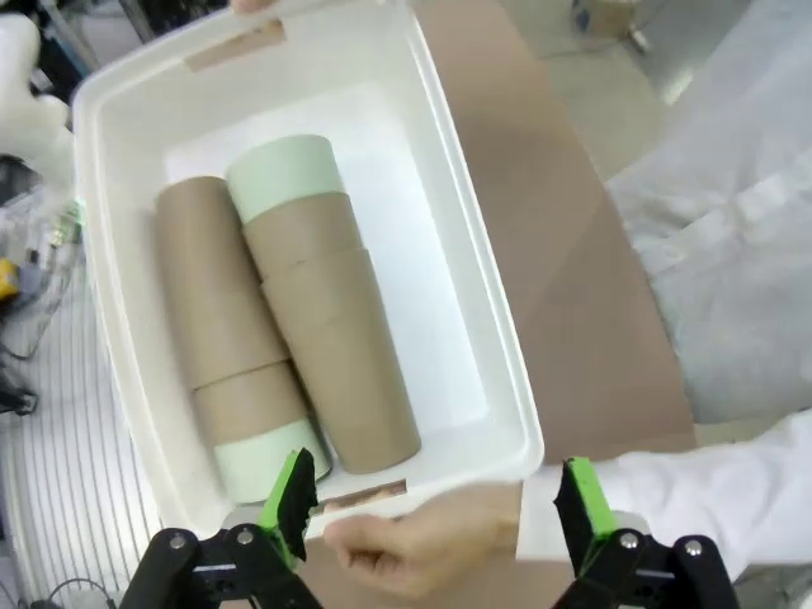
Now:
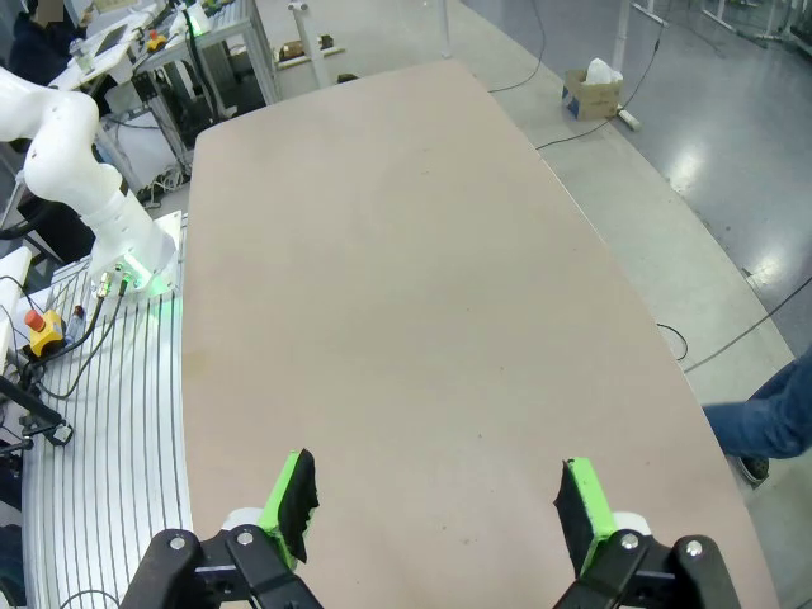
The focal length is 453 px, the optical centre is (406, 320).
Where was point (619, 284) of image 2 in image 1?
[644, 297]
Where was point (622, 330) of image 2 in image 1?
[640, 353]
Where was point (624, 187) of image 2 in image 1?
[628, 113]
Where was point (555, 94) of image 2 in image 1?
[564, 3]
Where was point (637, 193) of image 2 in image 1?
[641, 122]
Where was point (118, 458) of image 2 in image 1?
[88, 431]
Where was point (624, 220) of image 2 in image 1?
[625, 149]
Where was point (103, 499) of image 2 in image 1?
[77, 474]
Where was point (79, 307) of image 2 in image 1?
[33, 252]
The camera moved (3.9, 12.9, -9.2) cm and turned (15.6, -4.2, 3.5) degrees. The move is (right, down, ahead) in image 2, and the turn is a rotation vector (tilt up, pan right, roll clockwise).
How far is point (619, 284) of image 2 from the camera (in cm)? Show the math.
Same point in image 1: (644, 297)
Lens distortion: too large to triangulate
Depth ~ 54.5 cm
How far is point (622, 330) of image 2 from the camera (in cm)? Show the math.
Same point in image 1: (640, 353)
Lens distortion: too large to triangulate
Depth ~ 51.0 cm
